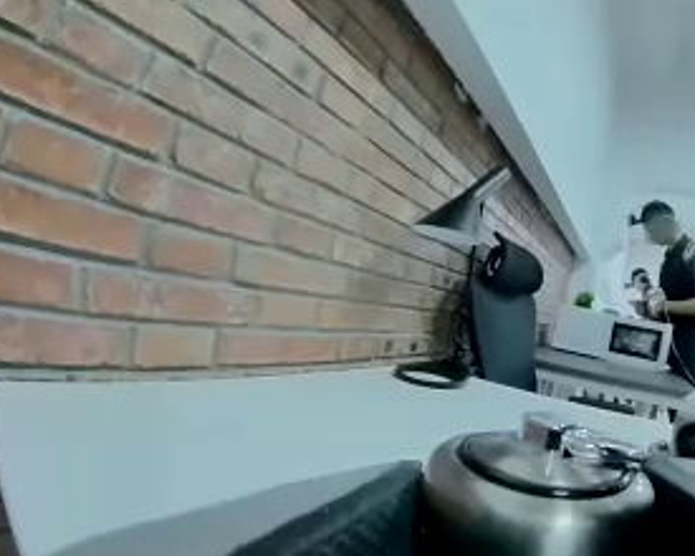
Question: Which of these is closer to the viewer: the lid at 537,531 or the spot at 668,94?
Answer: the lid at 537,531

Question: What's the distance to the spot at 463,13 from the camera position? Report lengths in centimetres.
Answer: 61.6 cm

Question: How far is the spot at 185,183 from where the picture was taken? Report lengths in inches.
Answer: 20.0 in

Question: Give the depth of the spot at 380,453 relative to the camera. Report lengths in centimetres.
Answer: 41.6 cm

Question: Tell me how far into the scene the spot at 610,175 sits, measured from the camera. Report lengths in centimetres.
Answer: 225.0 cm

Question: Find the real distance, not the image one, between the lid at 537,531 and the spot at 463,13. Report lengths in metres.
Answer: 0.792 m

